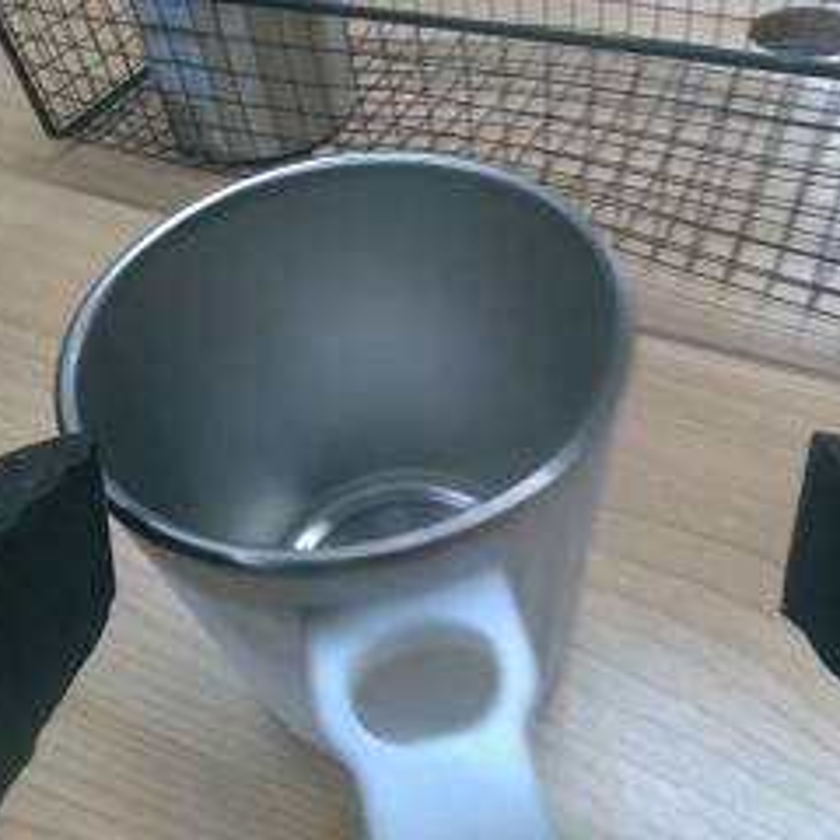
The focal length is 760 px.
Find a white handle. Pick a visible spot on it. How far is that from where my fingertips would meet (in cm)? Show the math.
Where the fingertips would meet: pixel (440, 463), depth ≈ 11.2 cm
White handle: pixel (425, 680), depth ≈ 9.9 cm
Forward = object depth - fingertip depth = 9.9 - 11.2 = -1.3 cm
Right of the fingertips ≈ -0.3 cm
Down from the fingertips ≈ 2.7 cm
Total distance = sqrt(forward^2 + right^2 + down^2) = sqrt((-1.3)^2 + (-0.3)^2 + 2.7^2) = 3.0 cm
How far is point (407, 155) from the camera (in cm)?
14.1
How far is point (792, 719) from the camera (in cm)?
16.5
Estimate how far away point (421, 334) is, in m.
0.17
